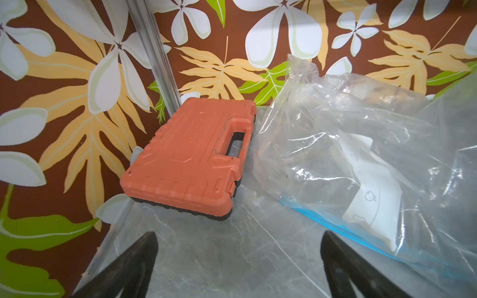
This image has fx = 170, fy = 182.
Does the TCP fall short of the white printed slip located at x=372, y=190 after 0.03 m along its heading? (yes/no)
yes
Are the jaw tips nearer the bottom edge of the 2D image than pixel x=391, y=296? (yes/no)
No.
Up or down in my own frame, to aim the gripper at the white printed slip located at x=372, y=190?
Down.
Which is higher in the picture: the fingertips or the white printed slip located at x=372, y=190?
The white printed slip located at x=372, y=190.
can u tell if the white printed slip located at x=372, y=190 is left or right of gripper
Right.
